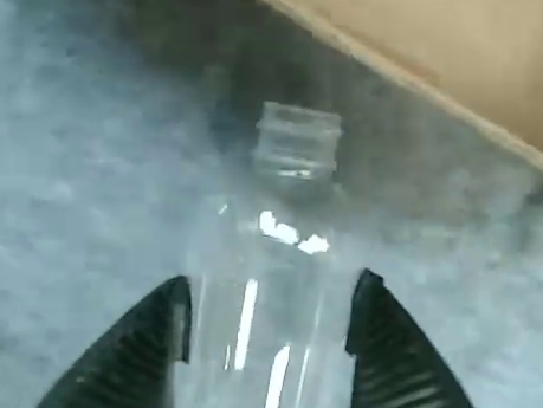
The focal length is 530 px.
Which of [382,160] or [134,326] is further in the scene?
[382,160]

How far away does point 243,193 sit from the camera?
0.445 ft

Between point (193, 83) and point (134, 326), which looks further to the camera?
point (193, 83)

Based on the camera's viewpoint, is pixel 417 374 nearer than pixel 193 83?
Yes

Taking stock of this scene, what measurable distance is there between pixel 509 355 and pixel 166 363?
0.319 feet

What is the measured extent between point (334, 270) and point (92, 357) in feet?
0.212

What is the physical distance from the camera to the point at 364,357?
0.325ft

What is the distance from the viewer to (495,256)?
5.40 inches

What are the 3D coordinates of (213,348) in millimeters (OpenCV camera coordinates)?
(-15, 38, 143)

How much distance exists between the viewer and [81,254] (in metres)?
0.146

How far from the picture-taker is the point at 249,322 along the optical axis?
141 mm

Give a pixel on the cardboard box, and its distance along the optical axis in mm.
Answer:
(452, 18), 120 mm

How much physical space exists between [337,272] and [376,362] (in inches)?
1.63

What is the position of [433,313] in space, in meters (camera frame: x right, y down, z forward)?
(0.044, 0.030, 0.143)

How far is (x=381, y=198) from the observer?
0.136 m

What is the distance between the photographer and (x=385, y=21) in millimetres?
122

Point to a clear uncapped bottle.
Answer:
[275,266]

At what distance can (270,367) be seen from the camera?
14.4 centimetres

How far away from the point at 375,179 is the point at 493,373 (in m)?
0.065
